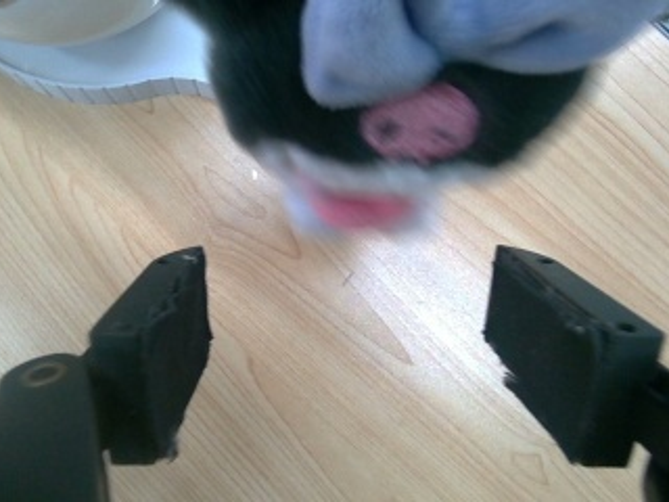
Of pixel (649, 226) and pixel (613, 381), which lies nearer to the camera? Going with pixel (613, 381).
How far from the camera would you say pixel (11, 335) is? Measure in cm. It's roughly 19.6 centimeters from the lens.
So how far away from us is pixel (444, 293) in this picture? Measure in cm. It's about 22.0 centimeters away.
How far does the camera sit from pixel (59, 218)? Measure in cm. Close to 20.3 centimeters.
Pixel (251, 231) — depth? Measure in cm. About 21.3 centimeters from the camera.
